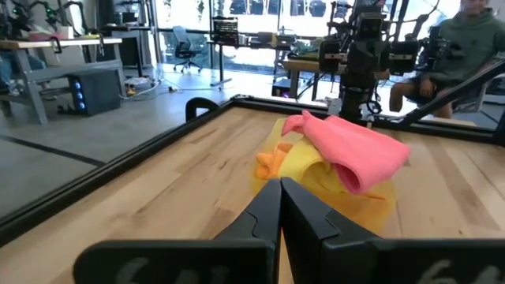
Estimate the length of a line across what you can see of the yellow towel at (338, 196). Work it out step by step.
Real size ~ 17.8 cm
Opposite edges: (262, 151), (383, 222)
Size in the image = sqrt((383 - 262)**2 + (222 - 151)**2) = 140 px
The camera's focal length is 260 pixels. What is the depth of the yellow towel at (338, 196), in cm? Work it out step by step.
Distance = focal length * real size / size in the image = 260 * 17.8 / 140 = 33.1 cm
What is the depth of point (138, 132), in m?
2.77
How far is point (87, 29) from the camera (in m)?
3.24
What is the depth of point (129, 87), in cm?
396.4
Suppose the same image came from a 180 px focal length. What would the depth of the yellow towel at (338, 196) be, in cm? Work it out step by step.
Distance = focal length * real size / size in the image = 180 * 17.8 / 140 = 22.9 cm
